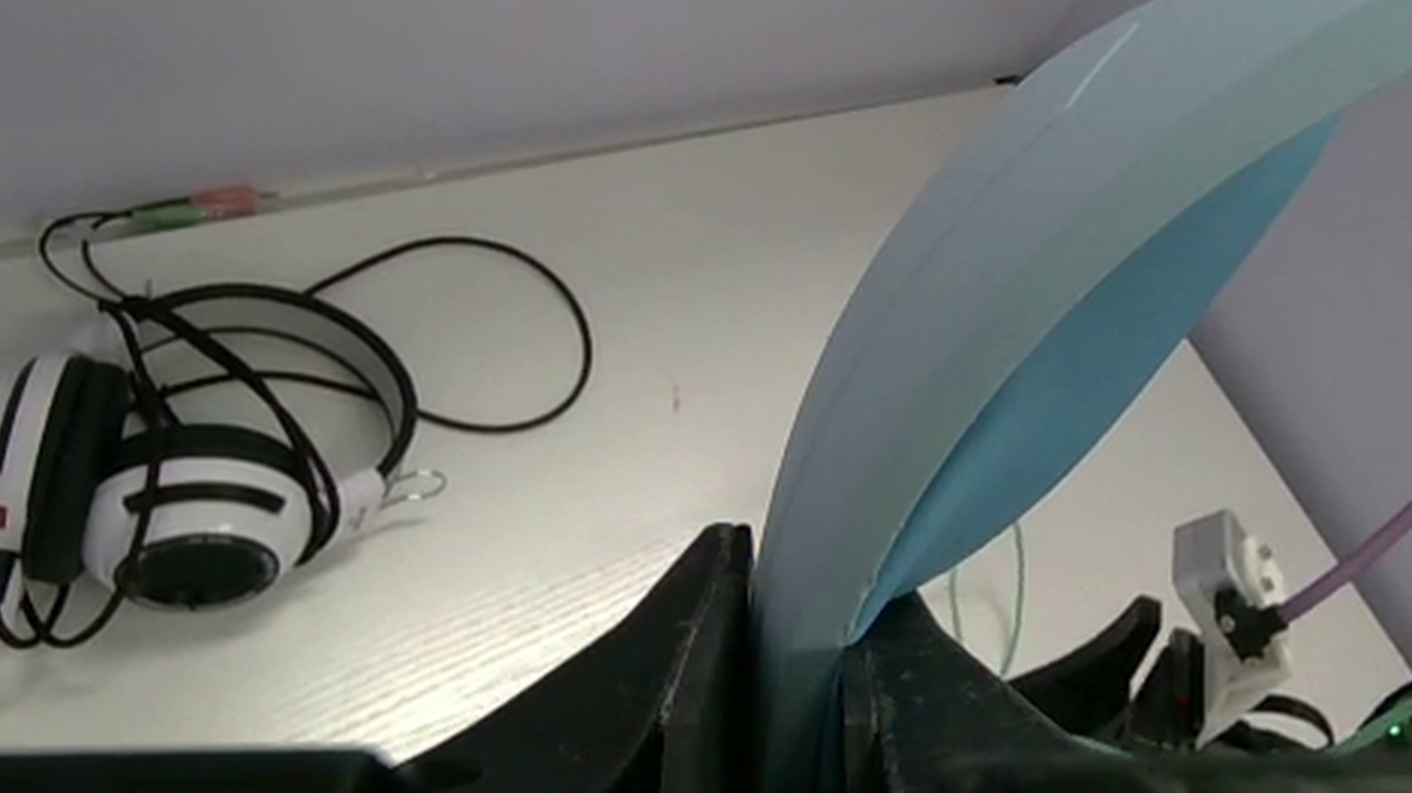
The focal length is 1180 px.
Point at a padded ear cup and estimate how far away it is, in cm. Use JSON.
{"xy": [94, 391], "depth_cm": 50.4}
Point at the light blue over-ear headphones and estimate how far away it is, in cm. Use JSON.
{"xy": [1077, 238], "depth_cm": 9.6}
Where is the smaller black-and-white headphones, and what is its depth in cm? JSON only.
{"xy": [181, 512], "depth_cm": 50.0}
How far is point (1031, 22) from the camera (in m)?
0.987
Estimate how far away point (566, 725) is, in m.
0.084
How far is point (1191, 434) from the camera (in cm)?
92.3
